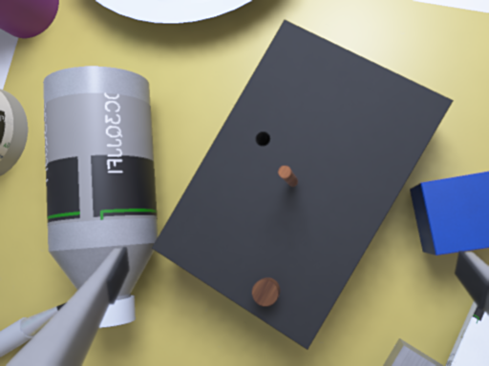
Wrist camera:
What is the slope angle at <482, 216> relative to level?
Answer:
0°
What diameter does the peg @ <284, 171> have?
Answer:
0.5 centimeters
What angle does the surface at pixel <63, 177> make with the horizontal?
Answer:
13°
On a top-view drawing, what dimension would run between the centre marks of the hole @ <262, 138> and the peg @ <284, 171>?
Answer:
2.8 centimeters
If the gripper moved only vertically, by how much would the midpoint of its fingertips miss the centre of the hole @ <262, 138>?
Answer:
6.1 centimeters
